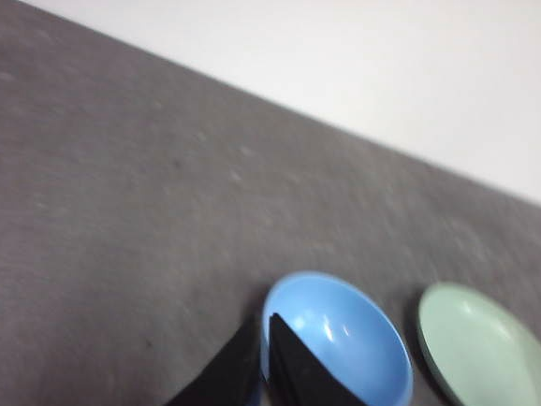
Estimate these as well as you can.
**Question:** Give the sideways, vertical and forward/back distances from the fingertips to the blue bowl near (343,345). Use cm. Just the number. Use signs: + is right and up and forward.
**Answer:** +7, -17, +22

